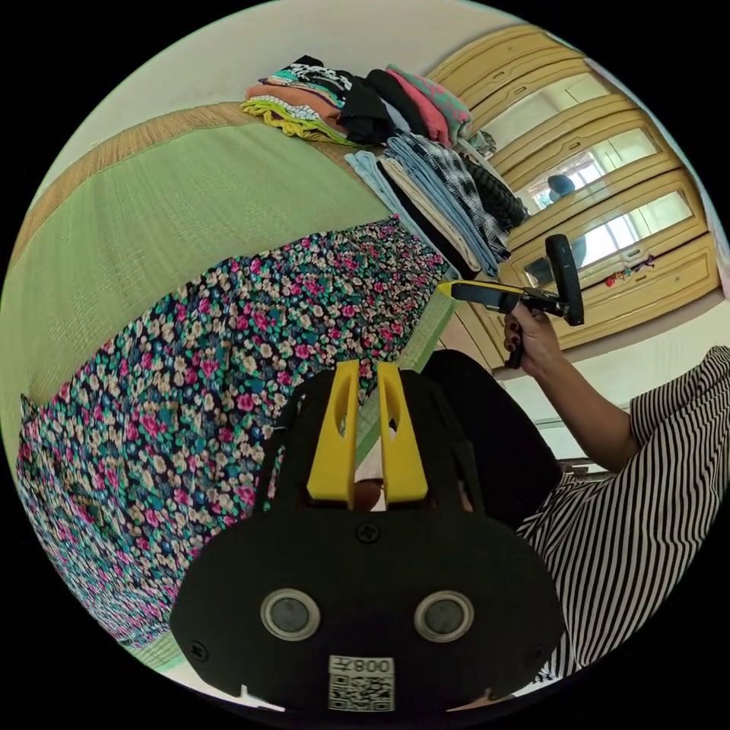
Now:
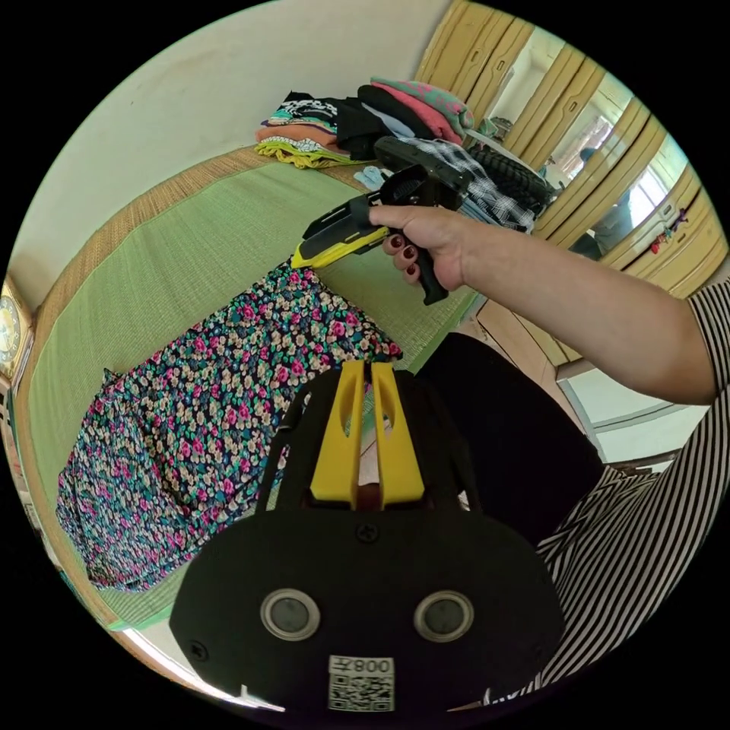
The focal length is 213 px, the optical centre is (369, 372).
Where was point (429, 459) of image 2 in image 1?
on the gripper
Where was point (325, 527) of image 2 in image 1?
on the gripper
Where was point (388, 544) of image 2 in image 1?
on the gripper
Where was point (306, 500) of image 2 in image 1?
on the gripper
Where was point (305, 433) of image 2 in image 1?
on the gripper
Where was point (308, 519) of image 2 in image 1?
on the gripper
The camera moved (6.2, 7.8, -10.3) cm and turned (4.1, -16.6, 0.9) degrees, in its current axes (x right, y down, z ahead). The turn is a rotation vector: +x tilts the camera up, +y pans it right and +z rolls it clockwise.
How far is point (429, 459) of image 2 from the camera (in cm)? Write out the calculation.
In image 1: it moves with the camera, so can't triangulate
Depth: about 7.2 cm
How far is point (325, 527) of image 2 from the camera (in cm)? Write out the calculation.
In image 1: it moves with the camera, so can't triangulate
Depth: about 4.8 cm
